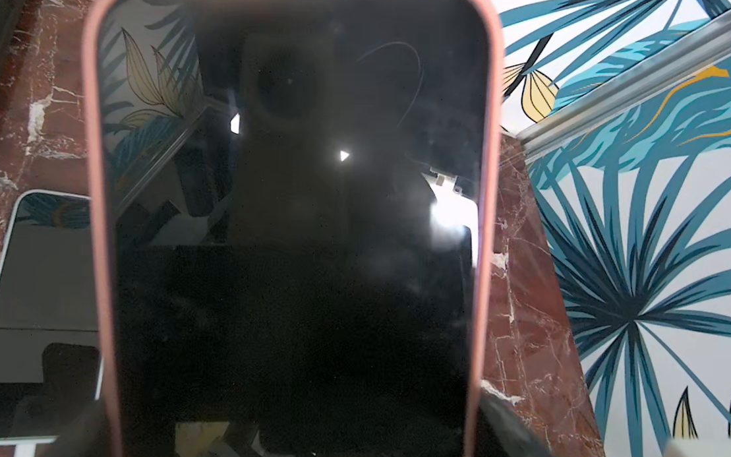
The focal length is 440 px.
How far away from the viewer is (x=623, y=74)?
26.25 inches

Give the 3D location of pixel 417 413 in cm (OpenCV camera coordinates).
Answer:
(0.9, 3.4, 9.7)

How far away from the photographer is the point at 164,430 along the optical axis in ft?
0.29

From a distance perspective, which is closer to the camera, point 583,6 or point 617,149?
point 583,6

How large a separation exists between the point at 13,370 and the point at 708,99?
0.77m

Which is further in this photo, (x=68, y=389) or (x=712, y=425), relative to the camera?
(x=712, y=425)

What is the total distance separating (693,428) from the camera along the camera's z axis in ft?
1.99

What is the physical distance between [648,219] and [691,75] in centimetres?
18.3

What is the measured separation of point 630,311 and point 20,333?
69.0 cm

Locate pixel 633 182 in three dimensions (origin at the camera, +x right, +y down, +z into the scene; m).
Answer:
(0.357, -0.064, 0.676)

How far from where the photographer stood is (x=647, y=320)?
2.136 feet

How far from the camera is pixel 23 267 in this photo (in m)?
0.27

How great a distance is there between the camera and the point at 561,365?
615 mm

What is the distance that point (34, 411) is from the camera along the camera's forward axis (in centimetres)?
26.0

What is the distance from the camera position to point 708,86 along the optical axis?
61.8 cm

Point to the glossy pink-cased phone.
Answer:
(289, 195)

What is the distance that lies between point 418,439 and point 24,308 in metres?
0.29

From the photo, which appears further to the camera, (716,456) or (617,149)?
(617,149)
